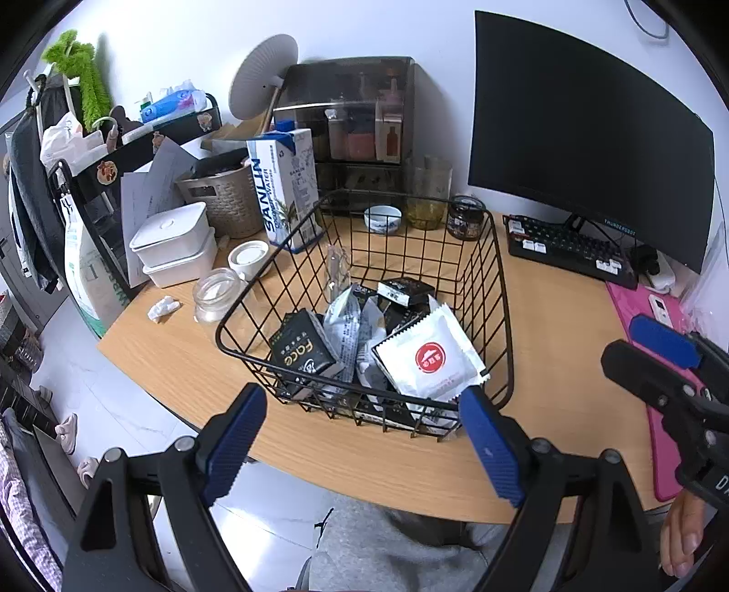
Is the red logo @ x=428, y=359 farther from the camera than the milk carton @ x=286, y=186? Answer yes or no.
no
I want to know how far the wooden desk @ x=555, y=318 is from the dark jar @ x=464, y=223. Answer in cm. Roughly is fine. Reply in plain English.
The distance from the wooden desk @ x=555, y=318 to the dark jar @ x=464, y=223 is 22 cm.
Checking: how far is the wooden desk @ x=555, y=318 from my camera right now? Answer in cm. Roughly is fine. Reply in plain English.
The camera is separated from the wooden desk @ x=555, y=318 by 34 cm.
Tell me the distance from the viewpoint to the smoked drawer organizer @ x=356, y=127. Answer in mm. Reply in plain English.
The depth of the smoked drawer organizer @ x=356, y=127 is 401 mm.
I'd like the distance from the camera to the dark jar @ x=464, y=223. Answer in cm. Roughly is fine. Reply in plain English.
The distance between the lens and the dark jar @ x=464, y=223 is 44 cm.
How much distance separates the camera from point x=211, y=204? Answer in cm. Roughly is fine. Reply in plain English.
Point x=211, y=204 lies at roughly 44 cm from the camera.
